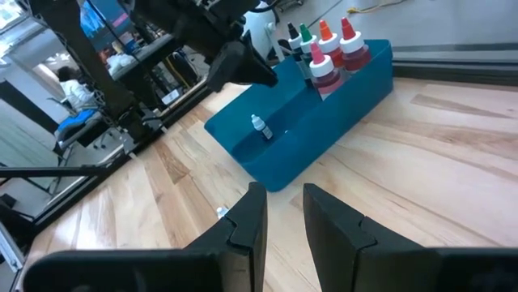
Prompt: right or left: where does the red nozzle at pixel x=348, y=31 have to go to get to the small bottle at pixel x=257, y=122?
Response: Left.

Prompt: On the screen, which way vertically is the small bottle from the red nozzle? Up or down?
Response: Down.

